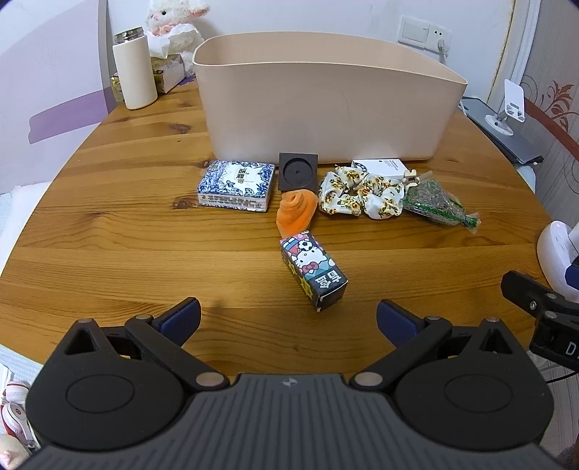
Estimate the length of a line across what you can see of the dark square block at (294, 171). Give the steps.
Real size ≈ 3.1 cm
Opposite edges: (279, 171), (316, 173)
Size in the image = √((316 − 279)² + (173 − 171)²) = 37 px
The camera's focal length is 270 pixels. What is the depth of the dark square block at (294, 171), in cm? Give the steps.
Distance = focal length × real size ÷ size in the image = 270 × 3.1 ÷ 37 = 22.6 cm
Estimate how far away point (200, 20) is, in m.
0.483
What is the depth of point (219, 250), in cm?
20.6
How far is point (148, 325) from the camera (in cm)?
8.4
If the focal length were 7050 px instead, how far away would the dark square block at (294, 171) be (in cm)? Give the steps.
Distance = focal length × real size ÷ size in the image = 7050 × 3.1 ÷ 37 = 590.7 cm
